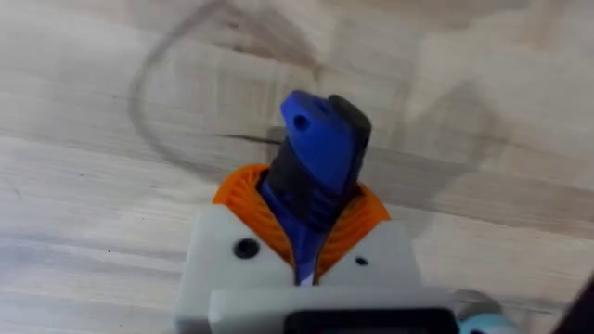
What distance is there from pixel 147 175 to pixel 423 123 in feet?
0.704

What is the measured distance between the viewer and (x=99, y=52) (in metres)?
0.222

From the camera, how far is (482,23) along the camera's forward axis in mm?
229

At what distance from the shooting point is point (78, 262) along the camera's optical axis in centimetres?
28.7

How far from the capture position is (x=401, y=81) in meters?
0.242

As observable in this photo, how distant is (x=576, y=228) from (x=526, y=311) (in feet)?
0.334

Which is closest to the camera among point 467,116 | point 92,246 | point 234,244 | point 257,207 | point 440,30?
point 234,244

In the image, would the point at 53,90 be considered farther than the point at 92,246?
No

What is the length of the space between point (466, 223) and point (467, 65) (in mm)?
138

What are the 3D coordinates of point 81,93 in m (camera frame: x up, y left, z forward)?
(0.047, 0.151, 0.233)

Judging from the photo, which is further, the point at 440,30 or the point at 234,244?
the point at 440,30

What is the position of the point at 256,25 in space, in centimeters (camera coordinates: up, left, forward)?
(8.9, 2.9, 22.1)

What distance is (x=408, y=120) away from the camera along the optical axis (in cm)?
25.5

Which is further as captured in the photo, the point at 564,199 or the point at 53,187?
the point at 564,199

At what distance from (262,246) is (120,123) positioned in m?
0.160

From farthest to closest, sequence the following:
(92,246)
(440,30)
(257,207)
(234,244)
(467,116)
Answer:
(92,246) > (467,116) > (440,30) > (257,207) > (234,244)

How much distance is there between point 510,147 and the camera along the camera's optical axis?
0.270m

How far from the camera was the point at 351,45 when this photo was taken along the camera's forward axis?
230 millimetres

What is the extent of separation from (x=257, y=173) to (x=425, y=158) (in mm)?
148

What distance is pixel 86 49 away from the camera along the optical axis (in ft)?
0.726

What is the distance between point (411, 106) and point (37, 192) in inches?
11.46

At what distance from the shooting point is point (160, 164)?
0.257 metres

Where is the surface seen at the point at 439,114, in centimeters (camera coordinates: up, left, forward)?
(3.5, -10.4, 25.5)
